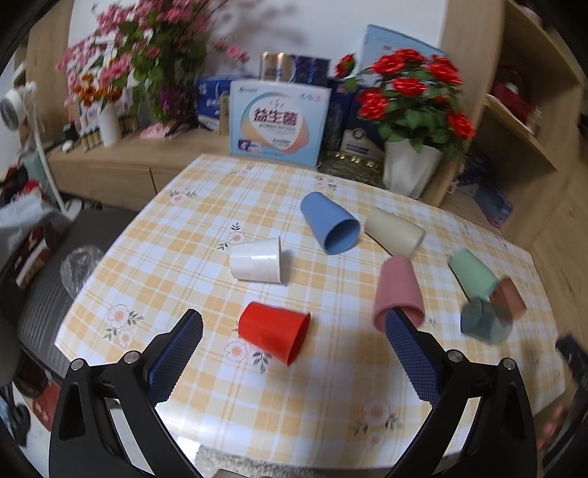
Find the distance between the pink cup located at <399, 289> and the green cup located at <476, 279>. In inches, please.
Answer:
Estimated: 8.2 inches.
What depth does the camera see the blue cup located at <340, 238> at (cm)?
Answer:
That's 38.8 centimeters.
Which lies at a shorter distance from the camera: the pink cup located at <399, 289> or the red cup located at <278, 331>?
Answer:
That would be the red cup.
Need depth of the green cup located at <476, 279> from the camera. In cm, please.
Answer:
Roughly 30.9 centimeters from the viewpoint.
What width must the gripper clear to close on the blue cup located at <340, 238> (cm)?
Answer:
6.3 centimeters or so.
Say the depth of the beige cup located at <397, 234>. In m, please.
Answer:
About 0.355 meters.
